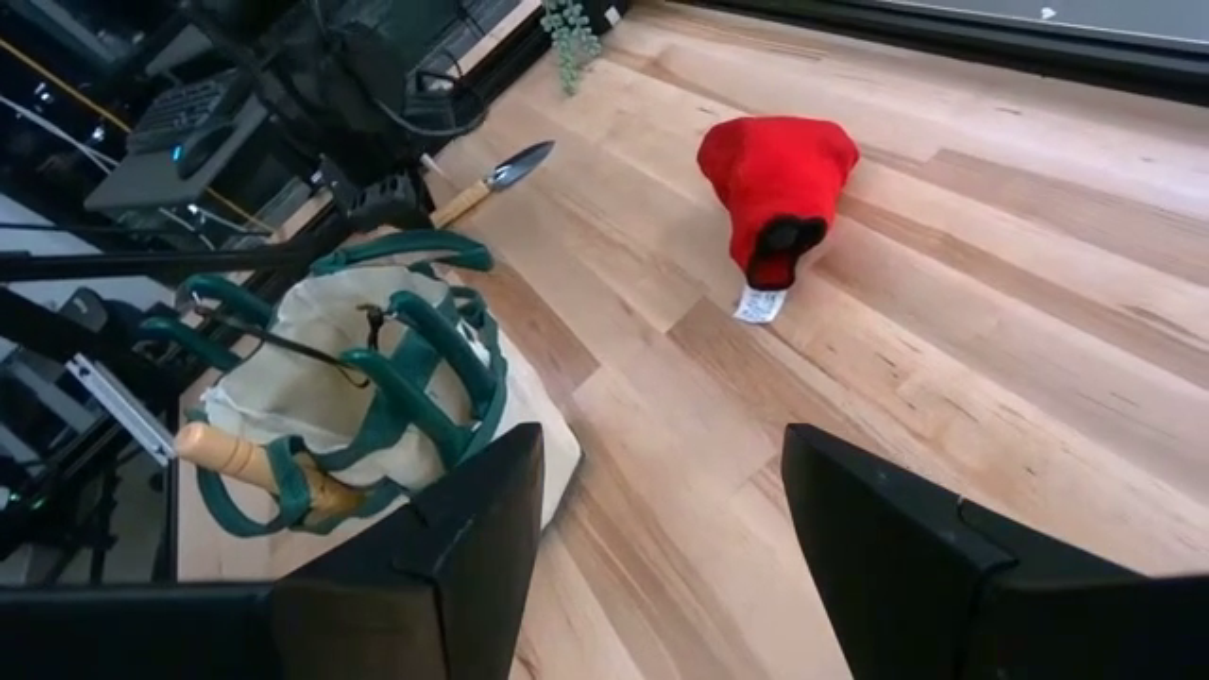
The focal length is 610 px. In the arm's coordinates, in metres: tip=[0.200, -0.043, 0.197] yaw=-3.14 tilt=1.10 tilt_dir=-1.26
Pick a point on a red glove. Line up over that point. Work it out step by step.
Red glove: pixel (779, 161)
Spot straight below the gripper: (905, 654)
Error right in the picture ~ 0.009 m (measured parallel to the ground, though from here the point appears left of the landing spot)
Error up in the picture ~ 0.251 m
Picture right, in the arm's axes = (cos(yaw), sin(yaw)) = (cos(-3.14), sin(-3.14)) = (-1.000, -0.002)
Picture up, in the arm's axes = (-sin(yaw), cos(yaw)) = (0.002, -1.000)
Move = error right * picture right + error up * picture up = 0.009 * (-1.000, -0.002) + 0.251 * (0.002, -1.000) = (-0.008, -0.251) m
Target = tip + move = (0.200, -0.043) + (-0.008, -0.251) = (0.192, -0.294) m
Length of the move = sqrt((-0.008)**2 + (-0.251)**2) = 0.251 m
Lined up already (within 0.02 m)? 0.251 >= 0.02, so no
